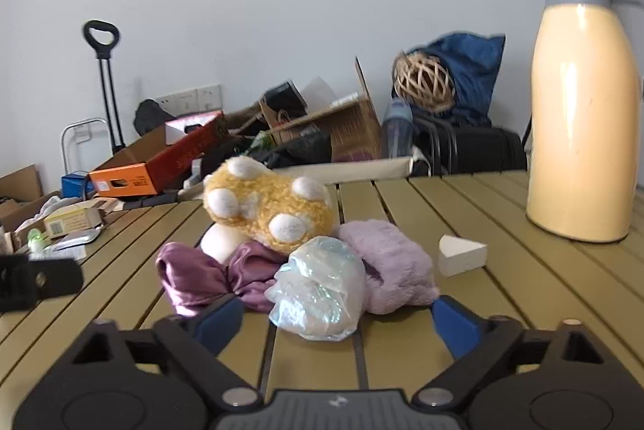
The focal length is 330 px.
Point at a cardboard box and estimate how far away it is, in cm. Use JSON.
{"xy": [352, 124], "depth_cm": 70.3}
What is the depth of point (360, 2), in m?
0.937
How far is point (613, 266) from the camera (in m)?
0.236
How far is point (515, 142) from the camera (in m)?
0.758
